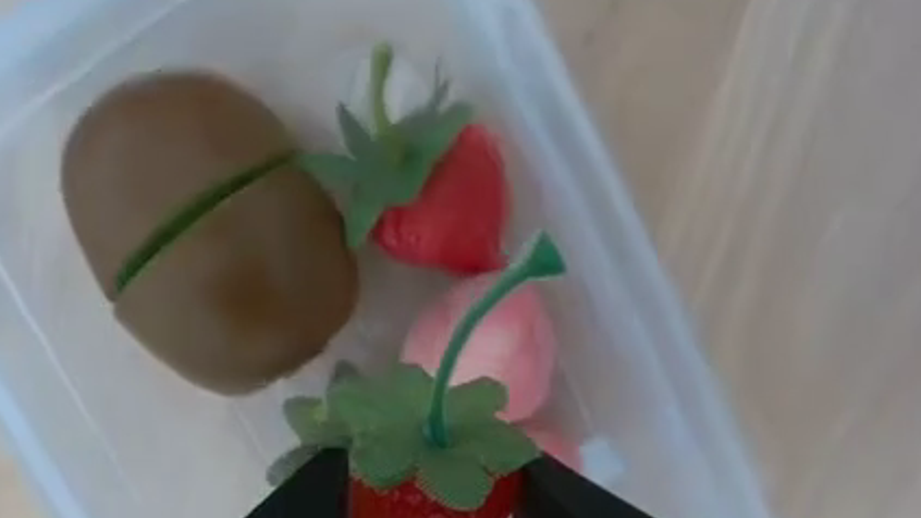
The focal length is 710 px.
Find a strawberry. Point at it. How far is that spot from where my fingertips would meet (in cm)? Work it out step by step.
Where the fingertips would meet: pixel (441, 488), depth ≈ 11.0 cm
Strawberry: pixel (416, 181), depth ≈ 13.1 cm
Ahead = object depth - fingertip depth = 13.1 - 11.0 = 2.1 cm
Right of the fingertips ≈ -0.2 cm
Down from the fingertips ≈ -5.3 cm
Total distance = sqrt(ahead^2 + right^2 + down^2) = sqrt(2.1^2 + (-0.2)^2 + (-5.3)^2) = 5.7 cm
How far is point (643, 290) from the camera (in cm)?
16.0
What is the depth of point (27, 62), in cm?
17.3
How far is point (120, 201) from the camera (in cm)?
12.9
